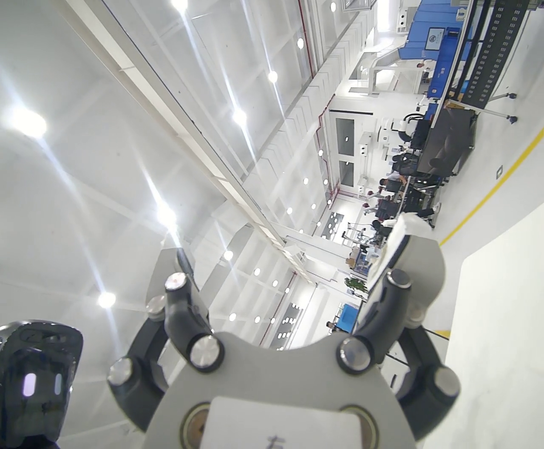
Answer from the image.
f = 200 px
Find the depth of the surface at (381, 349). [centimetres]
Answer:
6.1 cm
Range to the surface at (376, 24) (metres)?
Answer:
4.817 m
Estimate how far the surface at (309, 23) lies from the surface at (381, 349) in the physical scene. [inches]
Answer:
216.0 in
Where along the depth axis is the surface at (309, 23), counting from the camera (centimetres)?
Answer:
391.4 cm
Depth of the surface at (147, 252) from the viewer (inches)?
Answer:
114.6 in
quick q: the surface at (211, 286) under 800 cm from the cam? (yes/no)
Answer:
Yes
